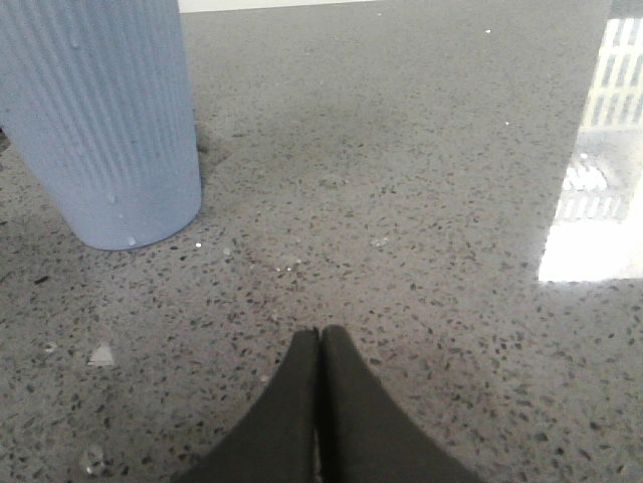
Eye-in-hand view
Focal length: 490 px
Which one is more distant from the lens: the speckled grey countertop located at (402, 201) or the light blue ribbed cup located at (106, 121)? Use a full sentence. Seen from the camera, of the speckled grey countertop located at (402, 201) and the light blue ribbed cup located at (106, 121) the further one is the speckled grey countertop.
What's the straight distance from the speckled grey countertop located at (402, 201) over to the light blue ribbed cup located at (106, 121)? Use a full sentence. The segment joining the speckled grey countertop located at (402, 201) and the light blue ribbed cup located at (106, 121) has a length of 4.8 inches.
Give me the direct distance from the point at (308, 201) to the point at (57, 130). Use a full sentence. The point at (308, 201) and the point at (57, 130) are 4.1 inches apart.
Nearer to camera: the point at (308, 201), or the point at (61, 405)? Use a full sentence. Weighing the point at (308, 201) against the point at (61, 405) for camera distance, the nearer is the point at (61, 405).
Camera-to-point at (228, 154) range? Use a full sentence. In this image, the depth of the point at (228, 154) is roughly 10.4 inches.
What's the z-distance of the point at (528, 132) from the camera? Use a full sentence. The point at (528, 132) appears at a camera distance of 10.4 inches.
Give me the range from the camera to the point at (546, 354). Use a full sentence. In this image, the depth of the point at (546, 354) is roughly 5.9 inches.
Could you estimate how far the point at (57, 130) is from the camera? Use a full sentence. The point at (57, 130) is at a depth of 6.3 inches.
